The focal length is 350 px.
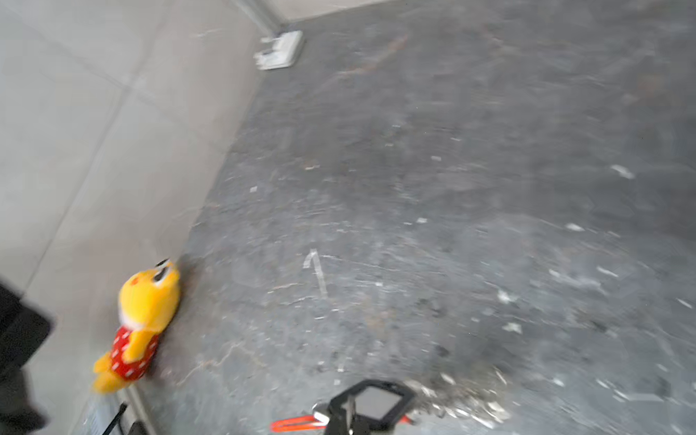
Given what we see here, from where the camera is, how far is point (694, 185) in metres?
0.245

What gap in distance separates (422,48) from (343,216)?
0.762 ft

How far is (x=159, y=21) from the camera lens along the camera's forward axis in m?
0.662

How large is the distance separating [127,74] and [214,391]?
53.9 cm

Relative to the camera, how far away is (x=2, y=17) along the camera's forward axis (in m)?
0.530

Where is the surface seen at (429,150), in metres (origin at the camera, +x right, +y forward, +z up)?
(0.092, 0.397, 0.069)

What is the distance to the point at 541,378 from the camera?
0.255 metres

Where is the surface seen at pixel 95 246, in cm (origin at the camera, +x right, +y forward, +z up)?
(-47.6, 66.1, -5.2)

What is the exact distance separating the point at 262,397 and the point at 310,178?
0.279 meters

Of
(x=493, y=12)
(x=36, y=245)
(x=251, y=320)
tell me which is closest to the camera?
(x=493, y=12)

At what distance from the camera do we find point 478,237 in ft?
1.068

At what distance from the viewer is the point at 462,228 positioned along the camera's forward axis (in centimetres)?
33.9

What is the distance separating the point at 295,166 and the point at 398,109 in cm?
18.2

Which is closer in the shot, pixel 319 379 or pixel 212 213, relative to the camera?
pixel 319 379

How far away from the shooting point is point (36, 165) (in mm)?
583

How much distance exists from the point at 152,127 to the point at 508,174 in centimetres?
64.8

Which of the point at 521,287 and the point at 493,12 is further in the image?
the point at 493,12

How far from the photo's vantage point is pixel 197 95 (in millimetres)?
728

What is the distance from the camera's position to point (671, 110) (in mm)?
270

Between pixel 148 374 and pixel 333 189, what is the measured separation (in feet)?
1.479

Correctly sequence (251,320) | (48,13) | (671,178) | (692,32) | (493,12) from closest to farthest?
1. (671,178)
2. (692,32)
3. (493,12)
4. (251,320)
5. (48,13)

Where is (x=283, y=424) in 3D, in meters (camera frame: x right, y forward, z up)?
(-0.071, 0.377, -0.215)

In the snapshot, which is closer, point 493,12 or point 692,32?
point 692,32
